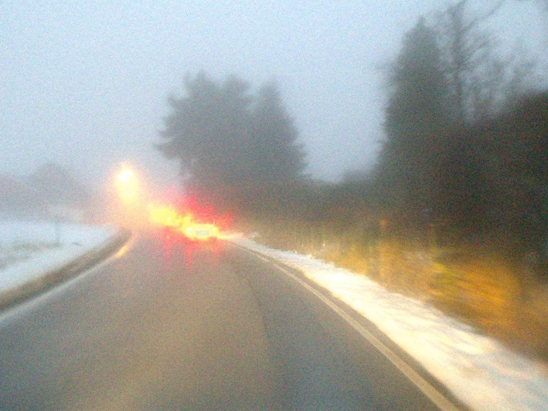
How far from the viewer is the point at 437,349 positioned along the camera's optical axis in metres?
6.42

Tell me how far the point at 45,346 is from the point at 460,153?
19.7ft

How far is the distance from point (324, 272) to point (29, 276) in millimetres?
6655

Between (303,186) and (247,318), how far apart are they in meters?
24.4

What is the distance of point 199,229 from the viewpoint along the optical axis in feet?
93.6

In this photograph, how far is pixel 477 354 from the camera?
6.16 meters

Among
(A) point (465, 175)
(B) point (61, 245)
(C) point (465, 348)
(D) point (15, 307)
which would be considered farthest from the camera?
(B) point (61, 245)

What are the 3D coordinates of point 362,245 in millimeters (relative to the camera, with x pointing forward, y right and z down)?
(15764, 2371, 1028)

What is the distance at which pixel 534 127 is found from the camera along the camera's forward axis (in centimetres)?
582

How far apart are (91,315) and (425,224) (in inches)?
228

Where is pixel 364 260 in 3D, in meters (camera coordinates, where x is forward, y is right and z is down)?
(13.55, 2.09, 1.20)

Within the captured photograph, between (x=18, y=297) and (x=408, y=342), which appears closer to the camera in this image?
(x=408, y=342)

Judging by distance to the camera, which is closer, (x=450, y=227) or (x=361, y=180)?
(x=450, y=227)

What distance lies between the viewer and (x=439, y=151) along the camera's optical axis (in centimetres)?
951

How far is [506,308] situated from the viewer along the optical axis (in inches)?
262

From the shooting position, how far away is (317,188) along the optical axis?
33.0 m

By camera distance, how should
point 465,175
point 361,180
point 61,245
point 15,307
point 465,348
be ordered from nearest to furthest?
1. point 465,348
2. point 465,175
3. point 15,307
4. point 61,245
5. point 361,180

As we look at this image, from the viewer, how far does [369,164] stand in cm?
1342

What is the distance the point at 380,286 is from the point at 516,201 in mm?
5823

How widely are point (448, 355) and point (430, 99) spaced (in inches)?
336

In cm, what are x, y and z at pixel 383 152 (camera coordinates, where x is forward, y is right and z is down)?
(1421, 265, -122)

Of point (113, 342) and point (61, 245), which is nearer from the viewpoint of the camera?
point (113, 342)

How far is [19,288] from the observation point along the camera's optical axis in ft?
37.4
